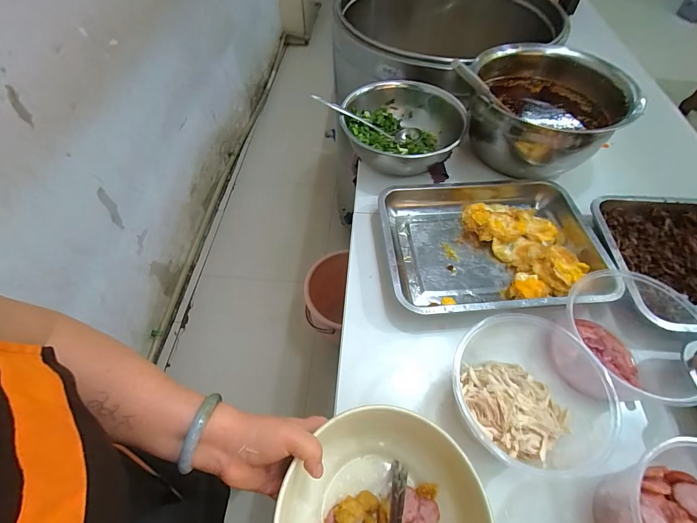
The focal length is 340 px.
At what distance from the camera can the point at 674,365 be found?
0.49m

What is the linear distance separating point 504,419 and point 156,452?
361 mm

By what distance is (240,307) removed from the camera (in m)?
1.45

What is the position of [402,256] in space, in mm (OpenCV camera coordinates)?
(94, -9, 590)

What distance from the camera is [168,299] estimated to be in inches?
52.43

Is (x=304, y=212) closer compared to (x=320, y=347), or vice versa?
(x=320, y=347)

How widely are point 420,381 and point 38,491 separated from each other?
0.41 m

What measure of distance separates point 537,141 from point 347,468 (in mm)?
614

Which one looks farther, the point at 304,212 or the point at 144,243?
the point at 304,212

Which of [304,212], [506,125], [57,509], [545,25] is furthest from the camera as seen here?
[304,212]

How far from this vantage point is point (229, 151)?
69.47 inches

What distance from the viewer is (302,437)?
12.82 inches

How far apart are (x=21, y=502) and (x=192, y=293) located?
1404mm

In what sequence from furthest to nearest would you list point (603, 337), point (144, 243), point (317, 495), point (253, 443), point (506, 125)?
point (144, 243), point (506, 125), point (603, 337), point (317, 495), point (253, 443)

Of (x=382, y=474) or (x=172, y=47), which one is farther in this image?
(x=172, y=47)

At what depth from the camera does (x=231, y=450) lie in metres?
0.32

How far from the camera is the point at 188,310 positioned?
1413 mm

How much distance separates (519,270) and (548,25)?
1.20m

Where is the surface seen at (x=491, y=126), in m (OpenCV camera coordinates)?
(0.287, -0.270, 0.676)

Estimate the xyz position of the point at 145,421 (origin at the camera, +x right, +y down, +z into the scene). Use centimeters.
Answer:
(-18.5, 14.6, 30.8)

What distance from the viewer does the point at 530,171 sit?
69.0 centimetres

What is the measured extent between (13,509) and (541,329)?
1.801 feet

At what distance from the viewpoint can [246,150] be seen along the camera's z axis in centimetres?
210.2
